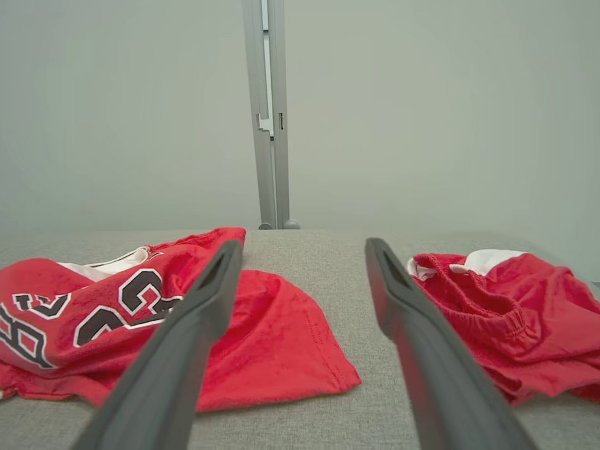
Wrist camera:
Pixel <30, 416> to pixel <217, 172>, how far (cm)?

Measured point to point, pixel <30, 416> and pixel <217, 172> are 58.7 cm apart.

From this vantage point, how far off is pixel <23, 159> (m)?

In camera coordinates, pixel <23, 159> has a depth of 0.729 m.

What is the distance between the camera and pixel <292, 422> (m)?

In camera coordinates, pixel <292, 422> has a depth of 0.209 m.

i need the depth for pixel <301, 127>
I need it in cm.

The camera is separated from pixel <301, 127> by 69.1 cm.

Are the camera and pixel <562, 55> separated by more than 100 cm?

No

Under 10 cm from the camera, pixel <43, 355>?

No

